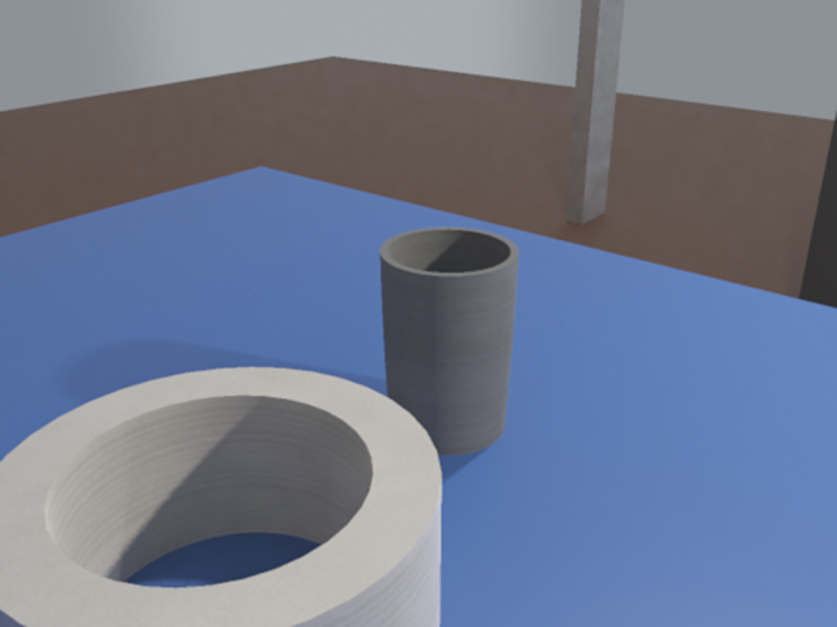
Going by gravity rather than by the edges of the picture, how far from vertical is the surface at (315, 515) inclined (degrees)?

0 deg

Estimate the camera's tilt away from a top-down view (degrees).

65 deg

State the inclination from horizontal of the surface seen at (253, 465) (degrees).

90 deg

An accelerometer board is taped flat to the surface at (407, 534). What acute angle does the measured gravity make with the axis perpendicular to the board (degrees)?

0 deg

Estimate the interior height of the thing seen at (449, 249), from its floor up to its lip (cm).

6.3 cm

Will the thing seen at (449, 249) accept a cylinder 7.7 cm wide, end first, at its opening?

nope

